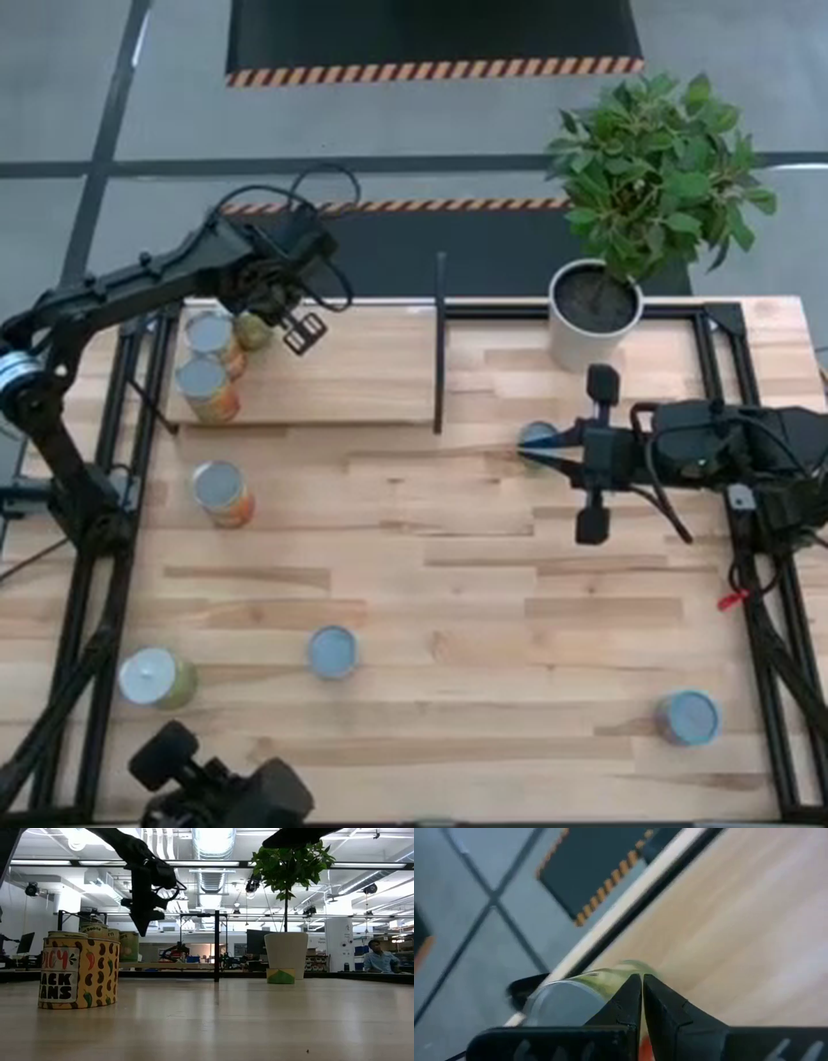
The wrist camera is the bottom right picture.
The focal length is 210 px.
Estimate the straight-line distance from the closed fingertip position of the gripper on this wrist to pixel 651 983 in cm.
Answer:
1.8

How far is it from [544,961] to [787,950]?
131.3 centimetres

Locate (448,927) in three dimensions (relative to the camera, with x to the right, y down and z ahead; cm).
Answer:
(-139.0, -15.3, 165.2)

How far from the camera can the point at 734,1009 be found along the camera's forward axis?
17.3cm

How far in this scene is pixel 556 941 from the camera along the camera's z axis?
1.27 meters

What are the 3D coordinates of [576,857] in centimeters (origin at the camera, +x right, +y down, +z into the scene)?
(-26.8, -50.7, 119.7)

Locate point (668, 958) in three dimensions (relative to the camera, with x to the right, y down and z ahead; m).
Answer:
(0.042, 0.011, 0.192)

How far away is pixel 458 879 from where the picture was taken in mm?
1576

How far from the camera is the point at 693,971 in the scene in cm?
18.4

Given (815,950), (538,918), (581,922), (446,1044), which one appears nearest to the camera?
(815,950)

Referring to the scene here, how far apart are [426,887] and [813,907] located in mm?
2413

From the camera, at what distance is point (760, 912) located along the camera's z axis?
0.16 m

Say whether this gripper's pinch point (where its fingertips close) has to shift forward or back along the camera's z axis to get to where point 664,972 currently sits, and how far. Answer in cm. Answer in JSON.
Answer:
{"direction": "forward", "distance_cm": 8.4}

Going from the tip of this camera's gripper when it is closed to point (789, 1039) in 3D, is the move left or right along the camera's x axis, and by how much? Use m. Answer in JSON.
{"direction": "right", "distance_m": 0.018}

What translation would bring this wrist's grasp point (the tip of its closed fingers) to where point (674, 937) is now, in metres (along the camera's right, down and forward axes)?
(0.037, -0.028, 0.079)

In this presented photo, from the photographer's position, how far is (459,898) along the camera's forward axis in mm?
1583

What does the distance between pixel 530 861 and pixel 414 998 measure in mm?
1735

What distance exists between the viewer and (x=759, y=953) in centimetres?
16.4

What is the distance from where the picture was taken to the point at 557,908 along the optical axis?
126.2 cm

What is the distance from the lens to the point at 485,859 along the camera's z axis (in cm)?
146.2

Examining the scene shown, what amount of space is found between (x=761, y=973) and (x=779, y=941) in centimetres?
2.8

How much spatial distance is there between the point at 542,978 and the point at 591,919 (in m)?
0.87

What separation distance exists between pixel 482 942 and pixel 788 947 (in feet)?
5.87

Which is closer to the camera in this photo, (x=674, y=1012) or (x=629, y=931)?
(x=674, y=1012)

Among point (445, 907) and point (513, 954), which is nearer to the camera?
point (513, 954)

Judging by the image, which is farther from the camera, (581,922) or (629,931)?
(581,922)

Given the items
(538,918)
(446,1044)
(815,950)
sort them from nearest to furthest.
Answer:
1. (815,950)
2. (538,918)
3. (446,1044)
